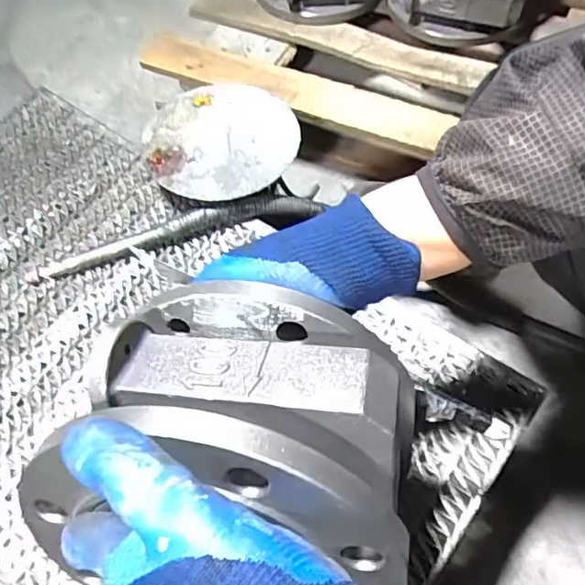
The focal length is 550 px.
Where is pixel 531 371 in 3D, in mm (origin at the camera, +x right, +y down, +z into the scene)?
(304, 100, 705)

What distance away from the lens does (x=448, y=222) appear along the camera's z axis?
298mm

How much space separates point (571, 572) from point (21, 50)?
119.4cm

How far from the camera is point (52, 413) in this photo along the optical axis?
0.500 m

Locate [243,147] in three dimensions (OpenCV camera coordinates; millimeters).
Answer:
(-52, -154, 587)

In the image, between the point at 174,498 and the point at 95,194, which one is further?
the point at 95,194

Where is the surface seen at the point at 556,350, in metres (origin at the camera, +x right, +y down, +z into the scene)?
(0.341, 0.075, 0.715)

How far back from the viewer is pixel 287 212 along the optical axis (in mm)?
593

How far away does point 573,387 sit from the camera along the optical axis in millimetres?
684

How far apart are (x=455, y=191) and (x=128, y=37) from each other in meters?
0.961

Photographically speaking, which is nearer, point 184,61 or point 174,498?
point 174,498

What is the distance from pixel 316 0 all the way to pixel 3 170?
506mm

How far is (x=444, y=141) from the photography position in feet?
0.990

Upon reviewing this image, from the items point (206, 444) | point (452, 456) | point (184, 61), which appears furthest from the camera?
point (184, 61)

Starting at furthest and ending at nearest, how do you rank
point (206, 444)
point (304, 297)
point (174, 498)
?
point (304, 297) > point (206, 444) > point (174, 498)

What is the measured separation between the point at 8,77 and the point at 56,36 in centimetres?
12.9

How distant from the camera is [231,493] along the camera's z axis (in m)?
0.248

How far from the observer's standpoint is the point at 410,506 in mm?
441

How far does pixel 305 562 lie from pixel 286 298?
0.149 m

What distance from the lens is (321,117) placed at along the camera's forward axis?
29.88 inches

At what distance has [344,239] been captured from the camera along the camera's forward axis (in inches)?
12.14

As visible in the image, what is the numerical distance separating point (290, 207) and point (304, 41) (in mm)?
378

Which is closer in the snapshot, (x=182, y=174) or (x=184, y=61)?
(x=182, y=174)
